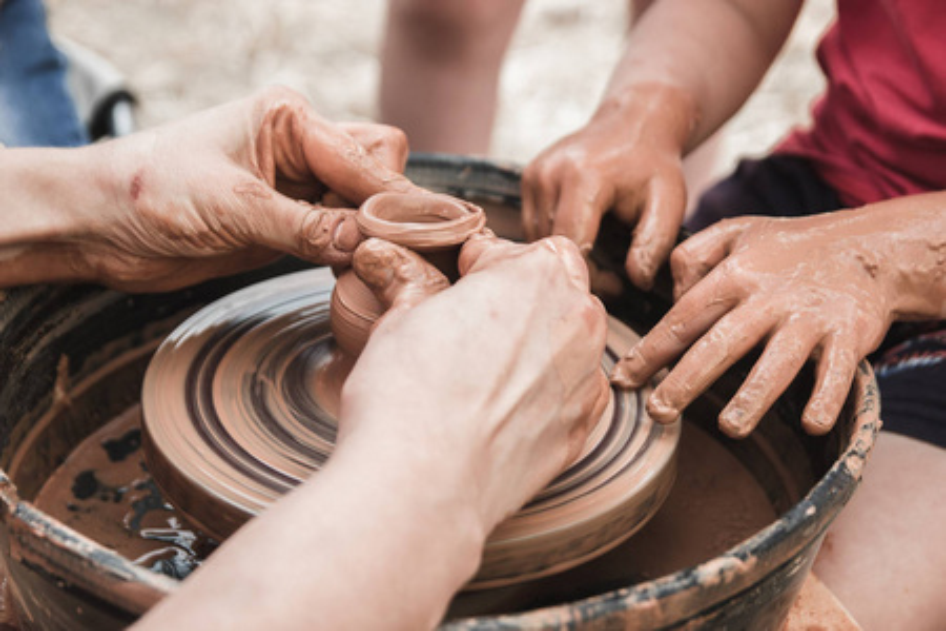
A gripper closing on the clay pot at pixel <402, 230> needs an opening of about 2.3 inches.
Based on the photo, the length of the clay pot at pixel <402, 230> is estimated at 3.5 inches.
